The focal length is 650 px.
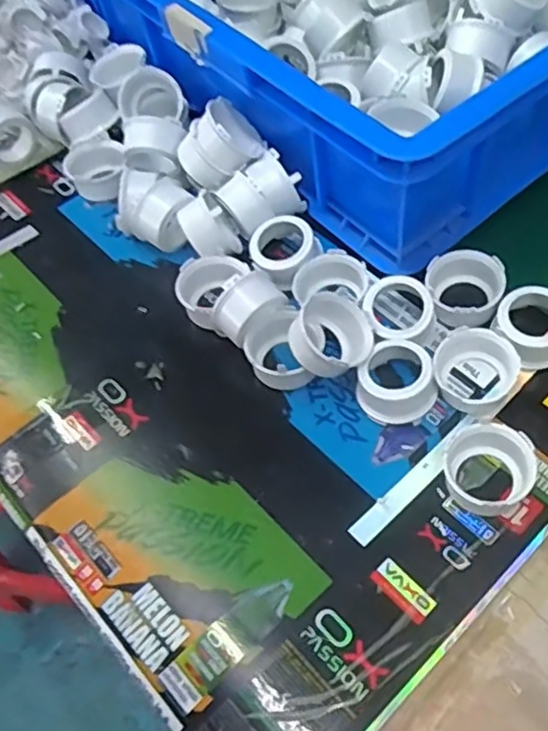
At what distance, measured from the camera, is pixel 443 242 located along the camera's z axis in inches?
19.16

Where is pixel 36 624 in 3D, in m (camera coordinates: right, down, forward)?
(-0.381, 0.421, 1.084)

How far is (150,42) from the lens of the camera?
584 millimetres

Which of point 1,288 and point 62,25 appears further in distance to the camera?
point 62,25

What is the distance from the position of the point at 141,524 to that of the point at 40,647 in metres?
0.814

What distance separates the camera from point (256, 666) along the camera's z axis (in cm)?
34.7

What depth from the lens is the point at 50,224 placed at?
0.565 meters

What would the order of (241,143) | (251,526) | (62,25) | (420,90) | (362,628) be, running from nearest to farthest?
(362,628) < (251,526) < (420,90) < (241,143) < (62,25)

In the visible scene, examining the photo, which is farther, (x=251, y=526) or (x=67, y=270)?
(x=67, y=270)

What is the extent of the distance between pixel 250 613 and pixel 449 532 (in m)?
0.126

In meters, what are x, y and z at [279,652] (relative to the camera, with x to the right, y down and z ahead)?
(0.004, 0.156, 0.350)

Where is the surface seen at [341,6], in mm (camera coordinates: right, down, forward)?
(52, -269, 492)

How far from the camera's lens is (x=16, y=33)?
63.6 centimetres

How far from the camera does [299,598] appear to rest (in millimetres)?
366

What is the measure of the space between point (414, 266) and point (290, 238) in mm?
103

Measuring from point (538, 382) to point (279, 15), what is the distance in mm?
373

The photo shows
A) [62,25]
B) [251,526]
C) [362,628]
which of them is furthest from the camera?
[62,25]

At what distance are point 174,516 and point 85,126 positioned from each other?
1.190ft

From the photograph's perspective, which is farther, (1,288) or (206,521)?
(1,288)

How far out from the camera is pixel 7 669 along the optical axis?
106.7 centimetres

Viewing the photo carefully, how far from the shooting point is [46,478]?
43.0 cm

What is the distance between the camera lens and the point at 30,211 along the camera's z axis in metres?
0.576

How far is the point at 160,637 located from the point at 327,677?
95 mm
